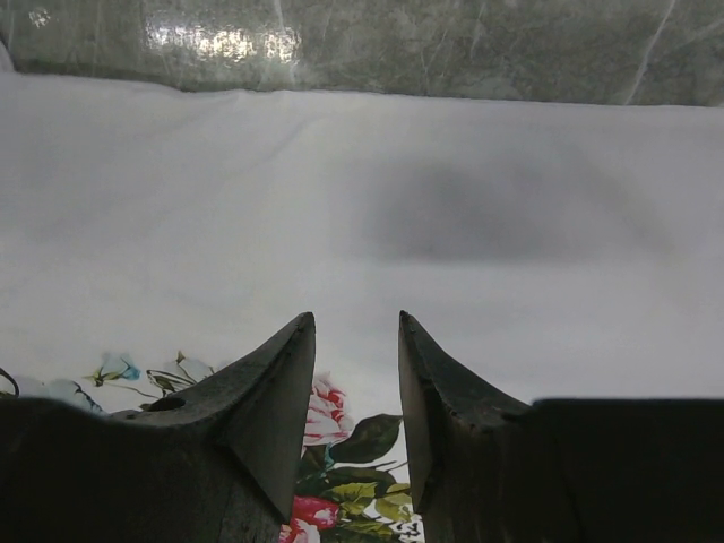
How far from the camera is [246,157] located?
0.17 meters

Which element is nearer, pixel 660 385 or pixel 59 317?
pixel 59 317

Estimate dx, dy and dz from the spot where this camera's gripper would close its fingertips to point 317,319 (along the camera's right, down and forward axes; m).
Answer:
(-0.019, 0.005, 0.056)

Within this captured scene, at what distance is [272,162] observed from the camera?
0.17 m

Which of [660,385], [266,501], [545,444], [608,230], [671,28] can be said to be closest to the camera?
[545,444]

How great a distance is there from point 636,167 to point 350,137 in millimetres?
116

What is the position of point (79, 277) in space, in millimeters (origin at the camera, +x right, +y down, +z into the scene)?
(-129, 4, 194)

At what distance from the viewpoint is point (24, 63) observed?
16.0 centimetres

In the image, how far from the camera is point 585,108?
0.554ft

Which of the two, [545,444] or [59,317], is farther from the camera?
[59,317]

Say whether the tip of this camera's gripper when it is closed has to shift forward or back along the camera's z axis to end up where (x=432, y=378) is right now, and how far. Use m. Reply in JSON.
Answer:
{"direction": "back", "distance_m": 0.059}

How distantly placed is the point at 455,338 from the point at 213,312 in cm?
11.3

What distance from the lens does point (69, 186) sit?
0.18 m

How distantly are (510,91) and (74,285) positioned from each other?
201 mm

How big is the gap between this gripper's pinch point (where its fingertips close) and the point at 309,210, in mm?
59

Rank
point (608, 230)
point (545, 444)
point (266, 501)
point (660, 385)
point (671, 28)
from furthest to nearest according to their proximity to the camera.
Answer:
point (660, 385) → point (608, 230) → point (671, 28) → point (266, 501) → point (545, 444)

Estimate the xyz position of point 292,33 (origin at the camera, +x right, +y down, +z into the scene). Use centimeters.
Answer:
(-2.8, -8.4, 15.7)

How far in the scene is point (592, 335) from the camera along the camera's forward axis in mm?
212

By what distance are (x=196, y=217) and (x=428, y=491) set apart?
0.484 ft

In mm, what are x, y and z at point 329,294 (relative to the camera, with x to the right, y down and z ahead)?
(-19, 11, 200)

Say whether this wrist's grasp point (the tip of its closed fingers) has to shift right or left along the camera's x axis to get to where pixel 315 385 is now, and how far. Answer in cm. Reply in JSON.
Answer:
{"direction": "left", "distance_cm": 2.2}

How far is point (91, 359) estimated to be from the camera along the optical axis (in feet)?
0.69

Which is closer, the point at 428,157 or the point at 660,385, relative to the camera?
the point at 428,157

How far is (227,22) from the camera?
0.510ft

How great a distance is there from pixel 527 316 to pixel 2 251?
23.3cm

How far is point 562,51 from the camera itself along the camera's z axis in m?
0.16

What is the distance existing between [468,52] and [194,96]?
103 millimetres
